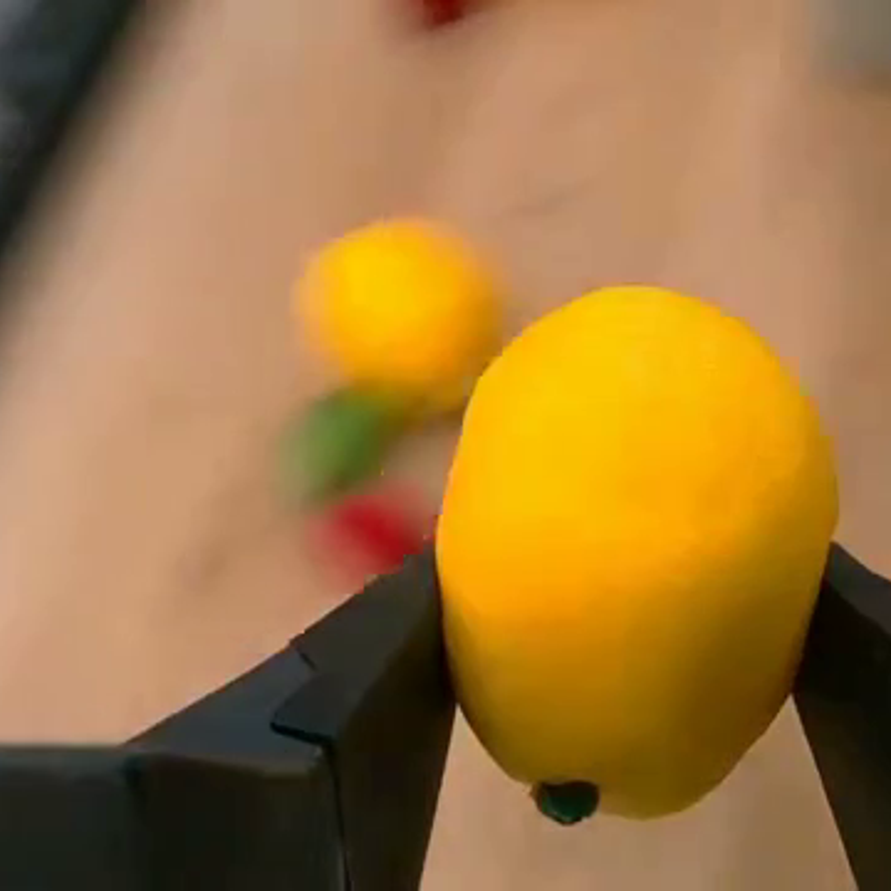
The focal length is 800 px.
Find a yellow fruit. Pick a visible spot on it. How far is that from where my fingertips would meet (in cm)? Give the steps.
Where the fingertips would meet: at (622, 595), depth ≈ 11.0 cm
Yellow fruit: at (637, 520), depth ≈ 7.5 cm
Ahead = object depth - fingertip depth = 7.5 - 11.0 = -3.5 cm
Right of the fingertips ≈ -0.2 cm
Down from the fingertips ≈ -1.3 cm
Straight-line distance = √(ahead² + right² + down²) = √((-3.5)² + (-0.2)² + (-1.3)²) = 3.7 cm
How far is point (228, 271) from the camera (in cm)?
29.8
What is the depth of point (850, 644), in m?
0.085
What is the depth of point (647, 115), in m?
0.295
